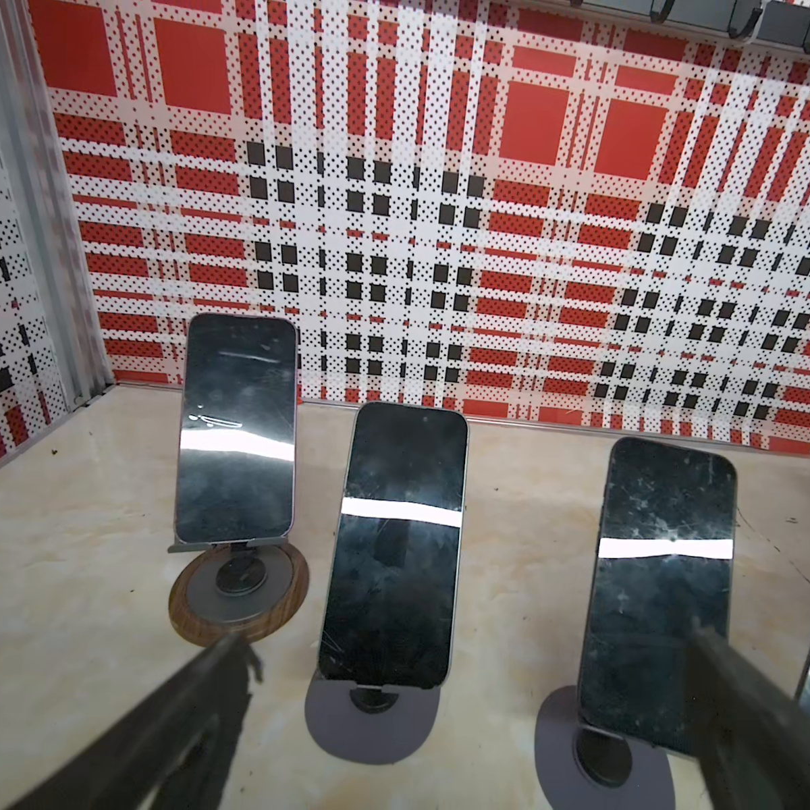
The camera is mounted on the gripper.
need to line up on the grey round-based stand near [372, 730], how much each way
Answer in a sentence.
Go 0.05 m to the left and 0.20 m down.

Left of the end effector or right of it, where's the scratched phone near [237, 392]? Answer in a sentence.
I'd say left.

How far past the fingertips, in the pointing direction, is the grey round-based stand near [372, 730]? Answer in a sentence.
The grey round-based stand near [372, 730] is 0.10 m ahead.

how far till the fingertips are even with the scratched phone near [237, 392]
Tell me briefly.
0.22 m along the approach axis.

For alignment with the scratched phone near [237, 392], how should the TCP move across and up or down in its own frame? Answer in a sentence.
The alignment correction needed for the scratched phone near [237, 392] in the tool frame is 0.15 m to the left and 0.05 m down.

